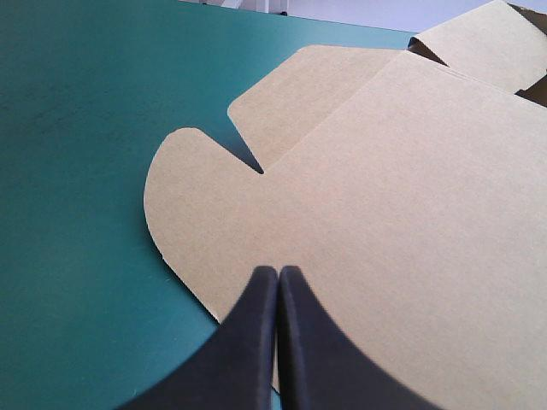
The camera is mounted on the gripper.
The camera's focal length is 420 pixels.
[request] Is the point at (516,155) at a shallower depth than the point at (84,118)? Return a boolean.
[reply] True
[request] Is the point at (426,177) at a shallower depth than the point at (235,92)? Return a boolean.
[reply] True
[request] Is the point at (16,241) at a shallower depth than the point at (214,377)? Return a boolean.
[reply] False
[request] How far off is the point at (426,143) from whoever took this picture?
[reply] Approximately 12.8 in.
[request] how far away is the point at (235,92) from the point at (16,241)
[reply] Approximately 10.8 in.
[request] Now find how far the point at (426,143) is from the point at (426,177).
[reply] Approximately 1.3 in.
